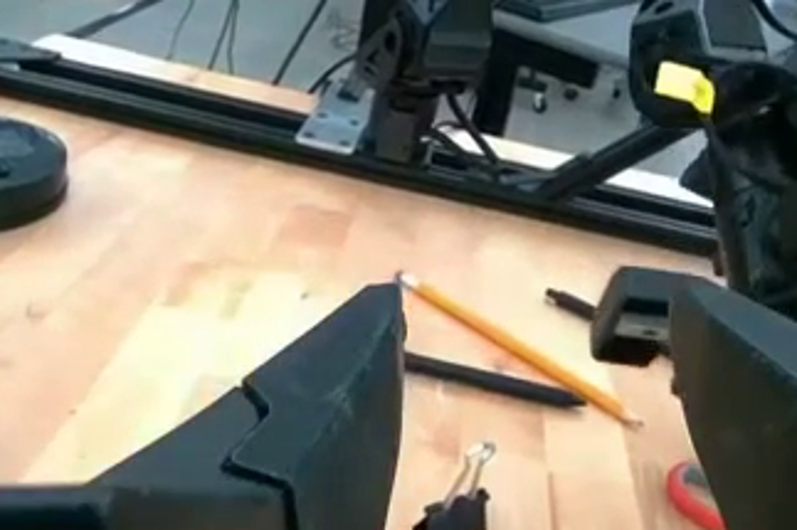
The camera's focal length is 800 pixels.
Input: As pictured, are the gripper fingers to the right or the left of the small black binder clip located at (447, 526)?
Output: right
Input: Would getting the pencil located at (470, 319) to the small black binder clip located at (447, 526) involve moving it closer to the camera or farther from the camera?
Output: closer
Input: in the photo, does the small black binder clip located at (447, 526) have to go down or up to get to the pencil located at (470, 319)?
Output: up
